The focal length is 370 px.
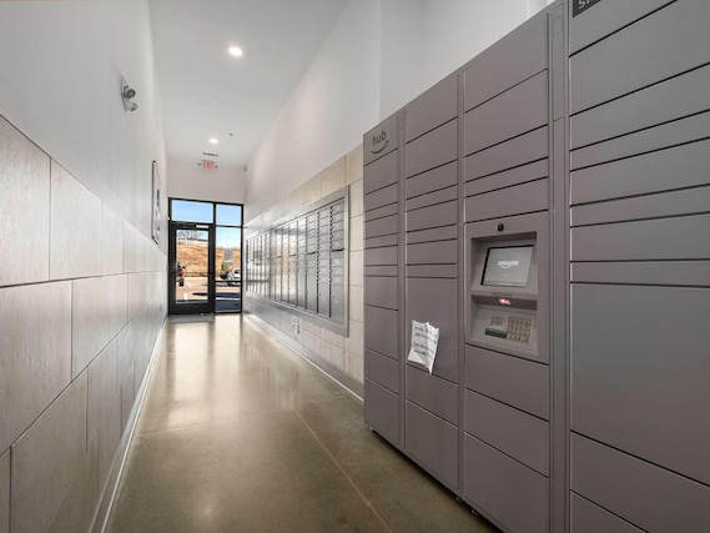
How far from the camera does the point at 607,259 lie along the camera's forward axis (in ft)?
3.89

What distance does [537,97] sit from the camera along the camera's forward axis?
1426mm

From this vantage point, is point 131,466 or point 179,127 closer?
point 131,466

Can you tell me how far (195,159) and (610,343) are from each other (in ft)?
32.4

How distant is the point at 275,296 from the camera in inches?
258

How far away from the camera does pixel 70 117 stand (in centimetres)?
131

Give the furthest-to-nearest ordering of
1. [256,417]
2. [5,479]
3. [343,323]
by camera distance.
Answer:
[343,323]
[256,417]
[5,479]

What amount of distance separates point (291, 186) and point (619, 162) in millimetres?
5040

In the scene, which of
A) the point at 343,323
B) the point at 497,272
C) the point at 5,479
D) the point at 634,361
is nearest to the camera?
the point at 5,479

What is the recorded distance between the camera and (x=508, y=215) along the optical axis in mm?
1557

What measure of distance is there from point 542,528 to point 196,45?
5620mm

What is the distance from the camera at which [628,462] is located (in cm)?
113

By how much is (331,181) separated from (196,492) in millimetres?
3086

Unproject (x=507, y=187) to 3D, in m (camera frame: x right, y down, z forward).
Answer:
(0.65, -0.33, 1.56)

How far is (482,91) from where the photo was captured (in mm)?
1680

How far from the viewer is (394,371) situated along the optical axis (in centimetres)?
233

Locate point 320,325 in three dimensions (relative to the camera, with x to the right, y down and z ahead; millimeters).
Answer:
(-399, 685, 4396)

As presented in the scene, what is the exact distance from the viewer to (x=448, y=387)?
1878mm

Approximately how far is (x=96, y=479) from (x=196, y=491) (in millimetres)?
512

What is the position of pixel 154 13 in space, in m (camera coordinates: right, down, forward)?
(-2.15, -2.73, 4.14)

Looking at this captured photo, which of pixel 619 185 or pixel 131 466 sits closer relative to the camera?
pixel 619 185

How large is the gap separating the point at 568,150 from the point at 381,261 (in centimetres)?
139
